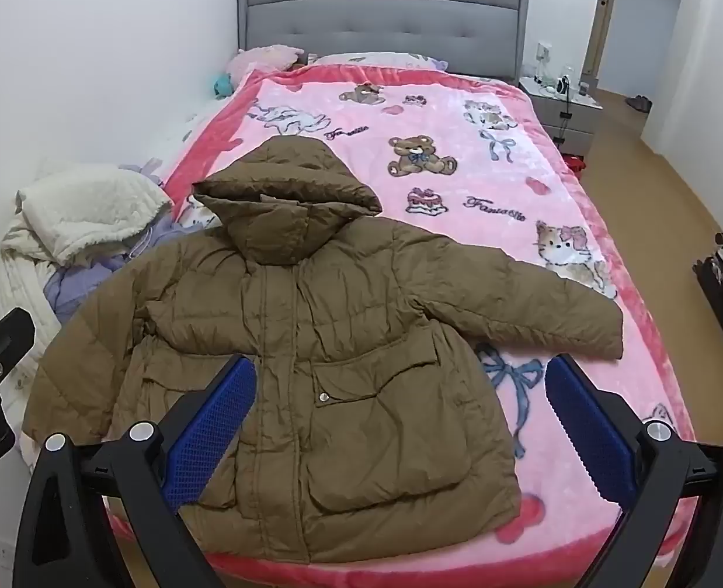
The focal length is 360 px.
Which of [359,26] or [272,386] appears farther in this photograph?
[359,26]

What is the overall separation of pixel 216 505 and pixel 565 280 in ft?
2.195

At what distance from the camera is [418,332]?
497mm

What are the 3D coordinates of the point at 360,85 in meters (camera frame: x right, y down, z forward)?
(-0.022, -0.858, 1.307)

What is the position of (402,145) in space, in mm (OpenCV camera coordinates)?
(114, -428, 974)

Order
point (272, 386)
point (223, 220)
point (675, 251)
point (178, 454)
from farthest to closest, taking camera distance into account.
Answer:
1. point (675, 251)
2. point (223, 220)
3. point (272, 386)
4. point (178, 454)

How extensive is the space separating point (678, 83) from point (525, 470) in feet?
9.304

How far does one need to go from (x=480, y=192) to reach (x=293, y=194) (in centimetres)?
46.9

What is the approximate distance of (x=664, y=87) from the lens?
1.614 m

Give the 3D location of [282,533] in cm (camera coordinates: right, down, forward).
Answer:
(-11.0, 31.0, 38.0)

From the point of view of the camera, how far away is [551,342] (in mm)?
516

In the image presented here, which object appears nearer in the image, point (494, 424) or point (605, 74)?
point (494, 424)

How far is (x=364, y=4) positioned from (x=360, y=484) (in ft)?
6.457

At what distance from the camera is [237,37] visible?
1543 mm

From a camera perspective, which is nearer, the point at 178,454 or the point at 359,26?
the point at 178,454

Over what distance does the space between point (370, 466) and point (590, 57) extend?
13.522 feet

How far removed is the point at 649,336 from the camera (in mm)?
549

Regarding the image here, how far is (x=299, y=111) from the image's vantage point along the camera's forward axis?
1164 mm

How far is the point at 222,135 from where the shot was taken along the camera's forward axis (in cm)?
105.9

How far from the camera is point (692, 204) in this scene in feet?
5.192

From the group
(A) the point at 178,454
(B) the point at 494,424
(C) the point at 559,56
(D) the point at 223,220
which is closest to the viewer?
(A) the point at 178,454

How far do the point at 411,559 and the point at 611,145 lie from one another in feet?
9.202

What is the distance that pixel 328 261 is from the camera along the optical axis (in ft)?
2.084
